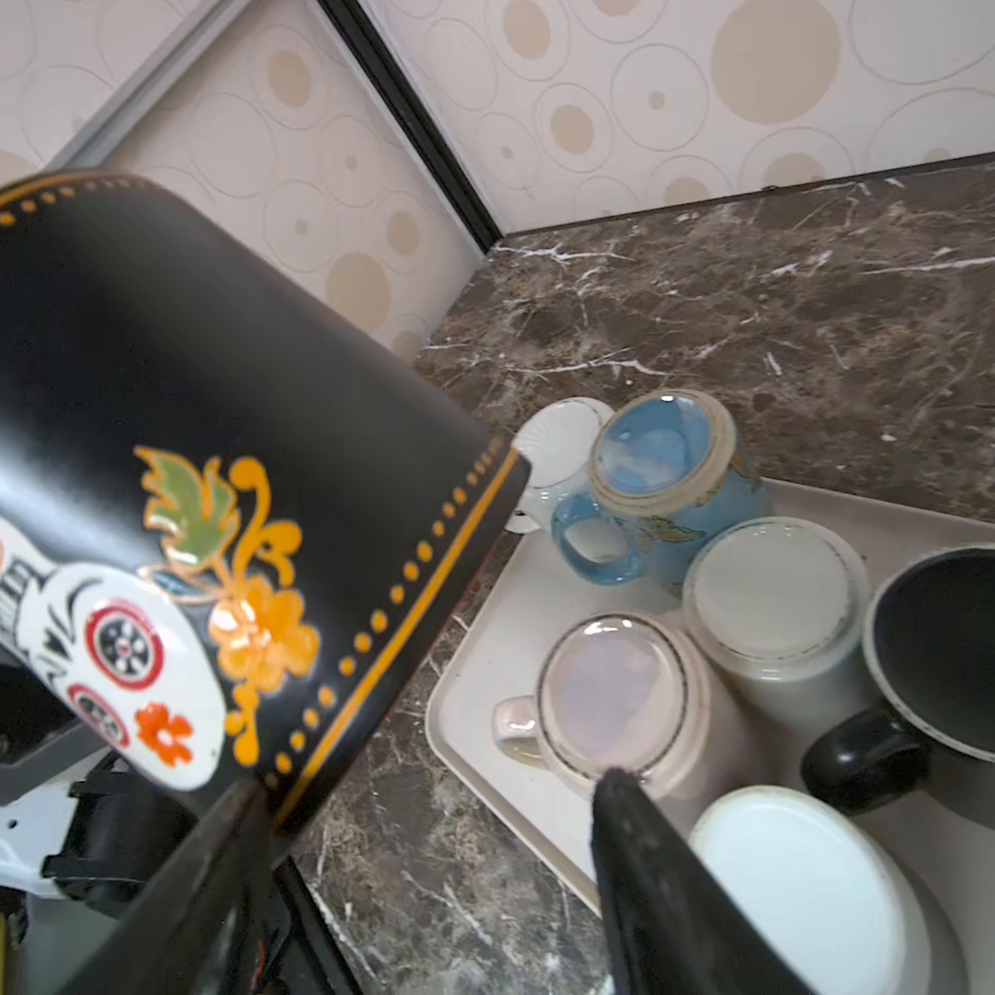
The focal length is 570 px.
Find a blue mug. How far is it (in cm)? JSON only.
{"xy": [675, 484], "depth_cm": 30.3}
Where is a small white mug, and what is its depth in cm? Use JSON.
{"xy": [630, 704], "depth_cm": 25.5}
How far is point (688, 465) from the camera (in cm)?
30.4
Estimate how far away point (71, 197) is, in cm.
10.9
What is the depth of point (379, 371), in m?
0.112
